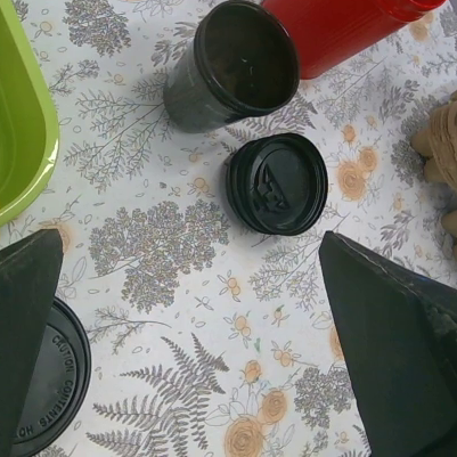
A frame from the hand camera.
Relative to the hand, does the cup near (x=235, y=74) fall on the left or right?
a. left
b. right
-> b. right
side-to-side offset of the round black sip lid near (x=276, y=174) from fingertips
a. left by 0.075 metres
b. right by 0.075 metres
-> b. right by 0.075 metres
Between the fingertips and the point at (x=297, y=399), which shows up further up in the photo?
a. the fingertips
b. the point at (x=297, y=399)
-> a. the fingertips
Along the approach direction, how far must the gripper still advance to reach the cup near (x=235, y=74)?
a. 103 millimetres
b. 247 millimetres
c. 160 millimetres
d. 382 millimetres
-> b. 247 millimetres
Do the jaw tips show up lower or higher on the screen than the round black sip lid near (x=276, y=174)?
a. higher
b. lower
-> b. lower
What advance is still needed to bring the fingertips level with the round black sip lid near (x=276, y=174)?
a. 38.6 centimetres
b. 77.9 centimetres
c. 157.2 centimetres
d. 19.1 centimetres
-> d. 19.1 centimetres
